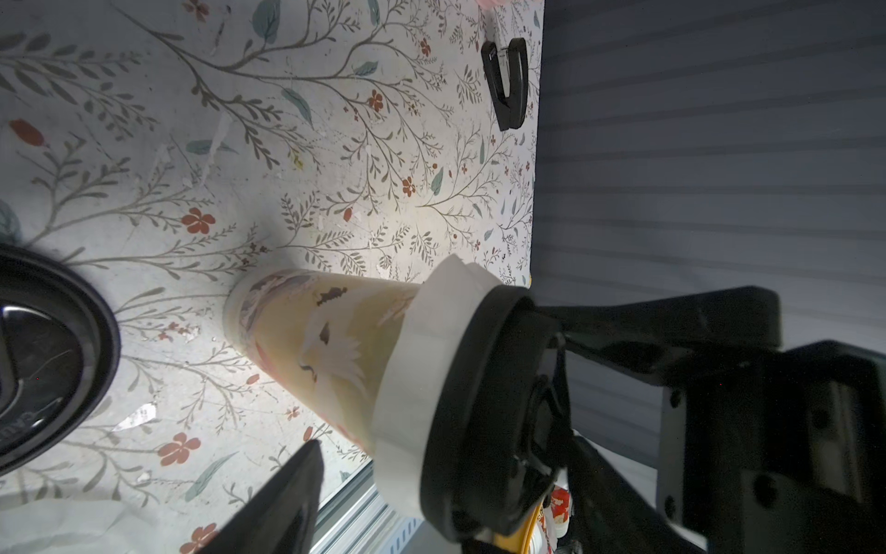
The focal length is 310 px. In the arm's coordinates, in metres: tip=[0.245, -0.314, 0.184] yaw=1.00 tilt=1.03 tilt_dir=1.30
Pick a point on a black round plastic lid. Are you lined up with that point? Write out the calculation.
Black round plastic lid: pixel (479, 407)
Spot straight below the gripper: (204, 336)
Gap right in the image ≈ -0.005 m (measured parallel to the ground, though from here the point appears right of the landing spot)
Gap up in the image ≈ 0.023 m (measured parallel to the ground, though from here the point appears below the landing spot)
Image right, in the arm's axes = (cos(yaw), sin(yaw)) = (cos(1.00), sin(1.00)) = (0.540, 0.841)
Image up, in the arm's axes = (-sin(yaw), cos(yaw)) = (-0.841, 0.540)
Move = gap right · image right + gap up · image up = -0.005 · (0.540, 0.841) + 0.023 · (-0.841, 0.540) = (-0.022, 0.008) m
Goal = tip + move = (0.245, -0.314) + (-0.022, 0.008) = (0.223, -0.306) m
Distance to move = √((-0.022)² + 0.008²) = 0.023 m
Lined up (within 0.02 m)? 0.023 ≥ 0.02, so no
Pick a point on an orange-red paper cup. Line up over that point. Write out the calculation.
Orange-red paper cup: pixel (307, 345)
Spot straight below the gripper: (204, 336)
Gap right in the image ≈ 0.000 m
Gap up in the image ≈ 0.018 m (measured parallel to the ground, though from here the point appears below the landing spot)
Image right, in the arm's axes = (cos(yaw), sin(yaw)) = (cos(1.00), sin(1.00)) = (0.540, 0.841)
Image up, in the arm's axes = (-sin(yaw), cos(yaw)) = (-0.841, 0.540)
Move = gap right · image right + gap up · image up = 0.000 · (0.540, 0.841) + 0.018 · (-0.841, 0.540) = (-0.015, 0.010) m
Goal = tip + move = (0.245, -0.314) + (-0.015, 0.010) = (0.230, -0.304) m
Distance to move = √((-0.015)² + 0.010²) = 0.018 m
Lined up to begin with (within 0.02 m)? 0.018 < 0.02, so yes
